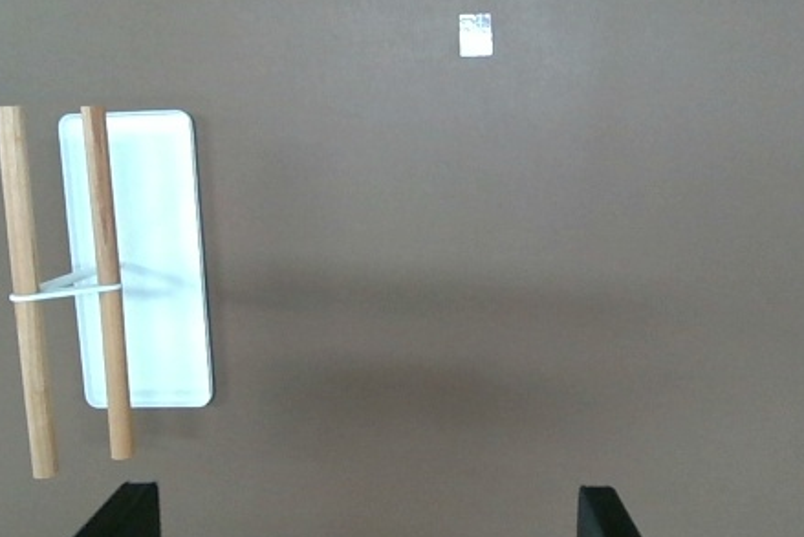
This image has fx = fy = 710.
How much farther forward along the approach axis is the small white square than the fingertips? 38.5 centimetres
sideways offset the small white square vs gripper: 5.3 centimetres right
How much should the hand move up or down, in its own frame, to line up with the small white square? 18.5 centimetres up
